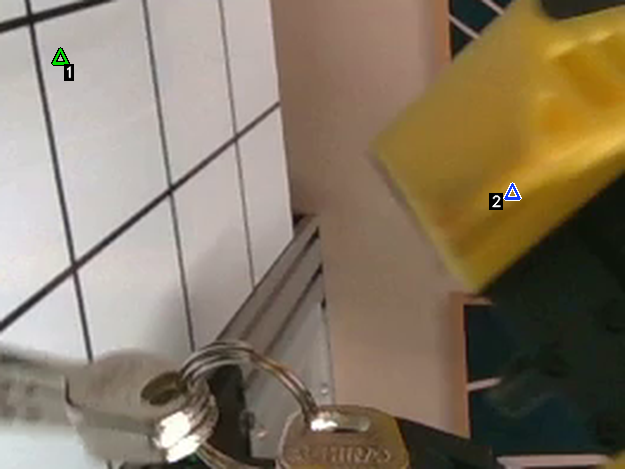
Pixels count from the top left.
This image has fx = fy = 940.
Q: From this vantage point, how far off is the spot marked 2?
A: around 11.7 centimeters
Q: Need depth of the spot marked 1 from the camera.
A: around 36.9 centimeters
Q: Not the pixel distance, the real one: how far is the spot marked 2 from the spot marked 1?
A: around 28.8 centimeters
